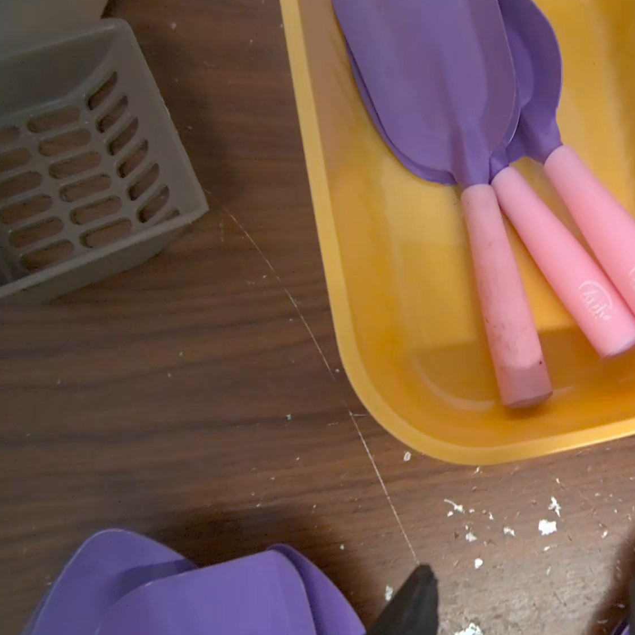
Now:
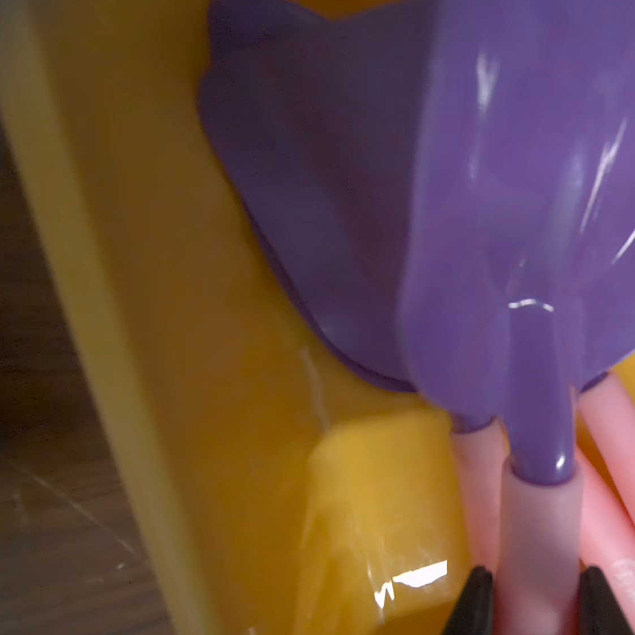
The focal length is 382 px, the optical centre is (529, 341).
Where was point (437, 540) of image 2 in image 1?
[455, 293]
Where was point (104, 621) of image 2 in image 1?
[252, 310]
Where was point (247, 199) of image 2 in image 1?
[345, 48]
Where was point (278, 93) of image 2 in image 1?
out of view
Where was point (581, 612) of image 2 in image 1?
on the gripper
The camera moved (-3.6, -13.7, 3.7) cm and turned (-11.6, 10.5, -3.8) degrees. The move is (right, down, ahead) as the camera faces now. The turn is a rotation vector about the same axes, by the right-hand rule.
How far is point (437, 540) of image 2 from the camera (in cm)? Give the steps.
Match in image 1: (455, 293)
Lens distortion: small, but non-square pixels can throw off triangulation
Estimated depth ≈ 14.5 cm
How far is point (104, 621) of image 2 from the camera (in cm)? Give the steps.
Match in image 1: (252, 310)
Lens distortion: small, but non-square pixels can throw off triangulation
Estimated depth ≈ 11.4 cm
